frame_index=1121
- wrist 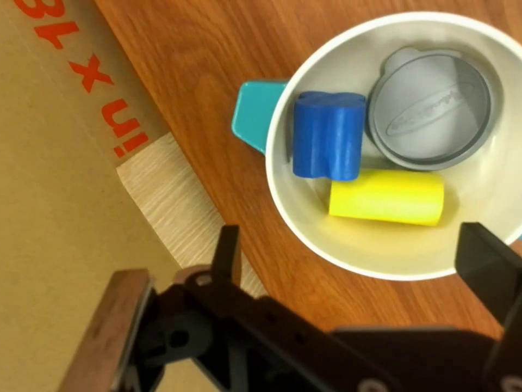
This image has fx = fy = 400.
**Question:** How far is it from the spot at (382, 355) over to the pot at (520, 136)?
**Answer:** 0.162m or so.

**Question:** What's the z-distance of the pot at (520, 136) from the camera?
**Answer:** 0.193m.

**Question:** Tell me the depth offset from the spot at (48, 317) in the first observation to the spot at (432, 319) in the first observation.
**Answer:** 0.082m behind.

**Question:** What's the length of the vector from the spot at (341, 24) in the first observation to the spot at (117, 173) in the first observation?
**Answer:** About 0.162m apart.

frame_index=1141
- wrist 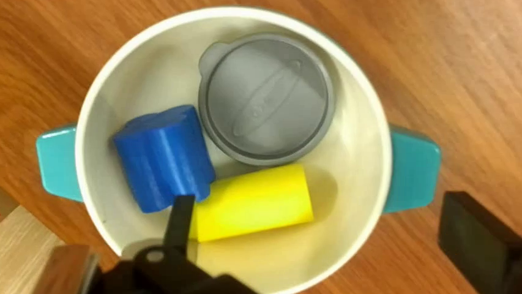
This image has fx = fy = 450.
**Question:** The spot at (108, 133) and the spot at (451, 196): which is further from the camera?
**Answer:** Probably the spot at (108, 133).

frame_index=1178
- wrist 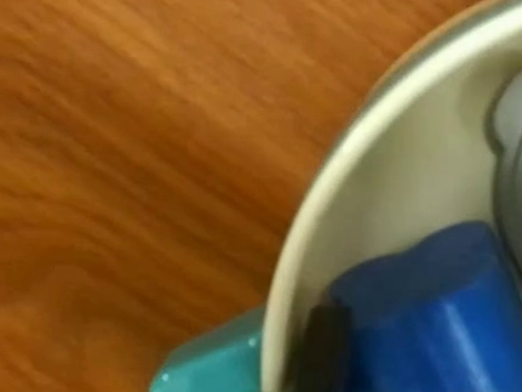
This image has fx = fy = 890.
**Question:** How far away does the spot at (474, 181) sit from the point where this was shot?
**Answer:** Looks like 0.172m.

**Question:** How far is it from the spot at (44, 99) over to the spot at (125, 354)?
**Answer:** Best guess: 0.059m.

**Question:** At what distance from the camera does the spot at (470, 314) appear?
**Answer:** About 0.145m.

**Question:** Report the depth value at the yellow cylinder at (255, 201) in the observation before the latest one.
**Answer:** 0.211m from the camera.

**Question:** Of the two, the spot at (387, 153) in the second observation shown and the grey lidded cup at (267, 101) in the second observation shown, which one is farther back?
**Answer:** That would be the grey lidded cup at (267, 101) in the second observation shown.

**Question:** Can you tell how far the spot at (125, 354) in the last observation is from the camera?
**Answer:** It's roughly 0.210m from the lens.

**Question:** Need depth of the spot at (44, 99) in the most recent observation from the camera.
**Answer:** The camera is 0.197m from the spot at (44, 99) in the most recent observation.

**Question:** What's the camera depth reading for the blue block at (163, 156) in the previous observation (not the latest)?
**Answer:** 0.198m from the camera.

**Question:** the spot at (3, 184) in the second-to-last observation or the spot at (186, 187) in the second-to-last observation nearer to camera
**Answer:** The nearer one is the spot at (186, 187) in the second-to-last observation.

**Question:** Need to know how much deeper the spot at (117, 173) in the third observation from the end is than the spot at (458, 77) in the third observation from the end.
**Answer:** 0.047m, approximately.

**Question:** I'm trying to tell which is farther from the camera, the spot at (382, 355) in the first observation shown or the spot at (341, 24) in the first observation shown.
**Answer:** The spot at (341, 24) in the first observation shown.

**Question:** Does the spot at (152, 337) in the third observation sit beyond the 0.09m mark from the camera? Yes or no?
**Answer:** Yes.

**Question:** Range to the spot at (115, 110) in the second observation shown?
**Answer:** Depth: 0.194m.

